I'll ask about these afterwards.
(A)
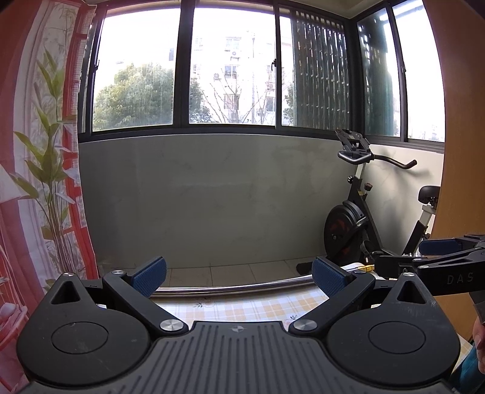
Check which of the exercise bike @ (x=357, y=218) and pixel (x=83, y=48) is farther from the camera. the exercise bike @ (x=357, y=218)
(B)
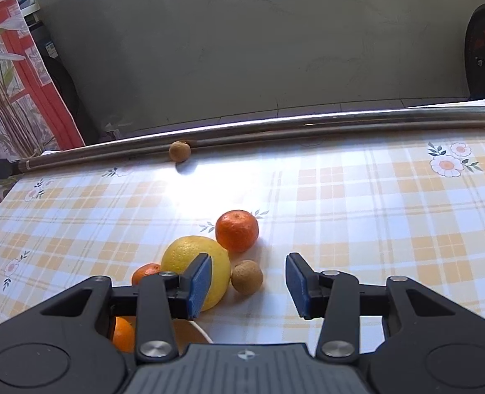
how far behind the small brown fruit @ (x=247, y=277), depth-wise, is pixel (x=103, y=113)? approximately 1.37 metres
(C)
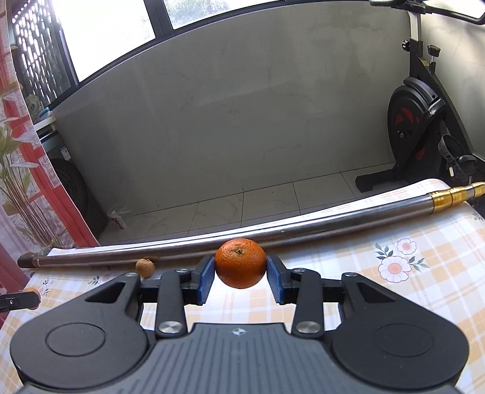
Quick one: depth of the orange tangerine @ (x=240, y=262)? approximately 0.13 metres
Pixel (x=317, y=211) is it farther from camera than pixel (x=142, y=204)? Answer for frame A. yes
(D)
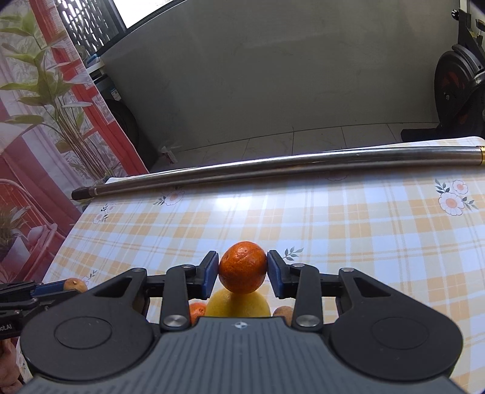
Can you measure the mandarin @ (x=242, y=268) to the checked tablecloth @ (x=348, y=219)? approximately 0.16 metres
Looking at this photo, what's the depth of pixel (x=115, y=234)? approximately 0.37 metres
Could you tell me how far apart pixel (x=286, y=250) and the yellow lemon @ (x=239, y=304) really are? approximately 0.10 metres
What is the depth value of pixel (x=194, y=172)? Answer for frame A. approximately 1.49 metres
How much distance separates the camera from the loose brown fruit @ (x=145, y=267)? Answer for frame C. approximately 0.30 metres
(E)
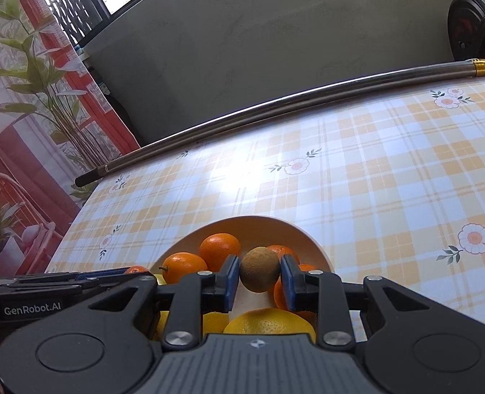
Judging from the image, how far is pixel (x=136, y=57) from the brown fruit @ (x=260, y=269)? approximately 1.63 metres
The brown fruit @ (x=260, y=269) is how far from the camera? approximately 0.13 metres
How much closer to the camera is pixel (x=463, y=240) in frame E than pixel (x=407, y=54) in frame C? 0.70 metres
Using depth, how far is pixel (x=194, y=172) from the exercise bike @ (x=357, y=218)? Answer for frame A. approximately 1.09 metres
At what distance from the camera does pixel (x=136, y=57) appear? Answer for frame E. approximately 1.35 metres
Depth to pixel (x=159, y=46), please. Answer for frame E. approximately 1.29 metres
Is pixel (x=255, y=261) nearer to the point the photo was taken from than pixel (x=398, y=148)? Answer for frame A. no
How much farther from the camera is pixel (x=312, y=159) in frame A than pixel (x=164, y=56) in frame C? 0.60 metres
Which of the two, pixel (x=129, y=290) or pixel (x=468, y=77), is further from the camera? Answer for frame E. pixel (x=468, y=77)
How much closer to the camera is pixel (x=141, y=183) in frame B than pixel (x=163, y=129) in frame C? 0.83 metres
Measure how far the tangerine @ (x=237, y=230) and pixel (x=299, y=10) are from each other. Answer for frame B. approximately 1.16 metres
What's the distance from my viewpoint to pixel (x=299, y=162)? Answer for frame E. approximately 0.32 metres
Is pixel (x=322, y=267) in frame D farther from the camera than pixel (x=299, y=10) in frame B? no
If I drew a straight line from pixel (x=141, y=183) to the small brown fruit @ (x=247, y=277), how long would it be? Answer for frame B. approximately 0.23 metres
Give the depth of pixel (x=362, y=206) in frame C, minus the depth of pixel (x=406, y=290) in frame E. 0.23 metres
